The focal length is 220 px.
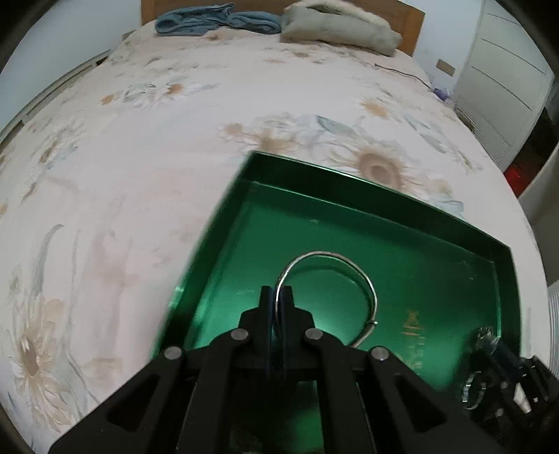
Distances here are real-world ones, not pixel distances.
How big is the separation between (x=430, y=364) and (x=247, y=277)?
152 mm

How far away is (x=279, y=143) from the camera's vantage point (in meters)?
0.200

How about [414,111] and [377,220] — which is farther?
[414,111]

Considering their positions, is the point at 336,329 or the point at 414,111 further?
the point at 414,111

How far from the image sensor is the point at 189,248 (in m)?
0.137

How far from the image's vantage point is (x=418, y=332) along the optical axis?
119 mm

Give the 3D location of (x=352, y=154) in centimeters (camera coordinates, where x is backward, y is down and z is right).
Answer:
(-20.4, -8.5, 7.9)

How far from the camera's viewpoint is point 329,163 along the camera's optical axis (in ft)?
0.624

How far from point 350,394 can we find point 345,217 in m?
0.136

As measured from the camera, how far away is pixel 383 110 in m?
0.300

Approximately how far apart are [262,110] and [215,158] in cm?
11.4

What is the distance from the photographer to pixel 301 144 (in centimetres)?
20.4

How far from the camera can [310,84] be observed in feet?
1.070

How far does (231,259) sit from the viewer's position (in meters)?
0.140

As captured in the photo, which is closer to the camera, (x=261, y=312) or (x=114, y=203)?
(x=261, y=312)

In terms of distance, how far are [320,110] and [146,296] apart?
293 millimetres

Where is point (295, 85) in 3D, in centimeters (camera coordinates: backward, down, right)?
(-31.5, -26.9, 3.4)
